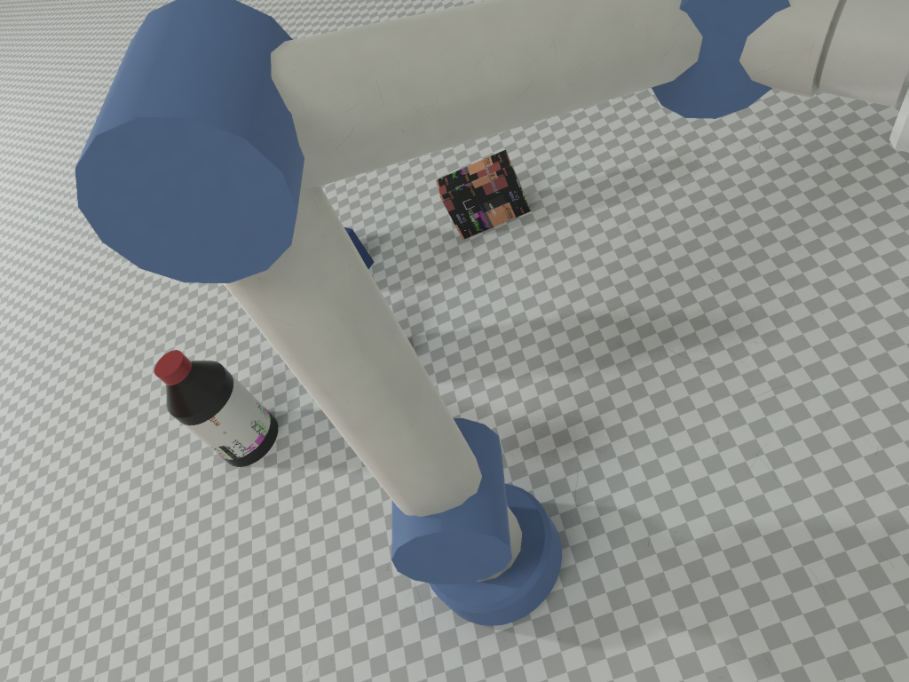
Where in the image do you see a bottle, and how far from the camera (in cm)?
(217,408), 72.3 cm

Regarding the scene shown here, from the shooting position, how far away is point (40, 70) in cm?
175.7

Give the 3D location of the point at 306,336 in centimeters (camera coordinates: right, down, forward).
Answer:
(-6.8, -0.2, 36.5)

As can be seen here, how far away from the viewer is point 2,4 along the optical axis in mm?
2231

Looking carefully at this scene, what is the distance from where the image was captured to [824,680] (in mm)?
487

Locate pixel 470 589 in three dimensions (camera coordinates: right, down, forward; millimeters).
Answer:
(12, 179, 574)

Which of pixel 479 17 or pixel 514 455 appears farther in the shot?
pixel 514 455

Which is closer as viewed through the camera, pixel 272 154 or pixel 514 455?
pixel 272 154

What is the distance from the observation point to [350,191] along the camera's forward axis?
1.006 metres

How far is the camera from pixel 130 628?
2.346 feet

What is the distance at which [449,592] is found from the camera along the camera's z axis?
0.578 metres

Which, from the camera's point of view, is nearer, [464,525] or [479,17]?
[479,17]

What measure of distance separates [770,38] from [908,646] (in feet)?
1.200

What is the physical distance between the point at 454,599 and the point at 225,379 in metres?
0.304

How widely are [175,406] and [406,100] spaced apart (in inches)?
18.95

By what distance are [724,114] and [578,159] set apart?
0.434 meters

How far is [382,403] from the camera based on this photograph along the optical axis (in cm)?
41.2

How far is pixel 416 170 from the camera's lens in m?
0.978
